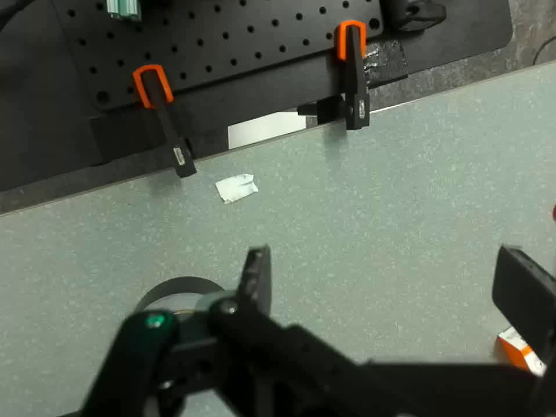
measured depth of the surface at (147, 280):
47.0 cm.
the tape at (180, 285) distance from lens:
44.6 cm.
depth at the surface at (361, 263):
50.1 cm.
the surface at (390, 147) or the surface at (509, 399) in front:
The surface at (509, 399).
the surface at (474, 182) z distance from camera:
49.9 cm.
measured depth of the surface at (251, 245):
47.9 cm.
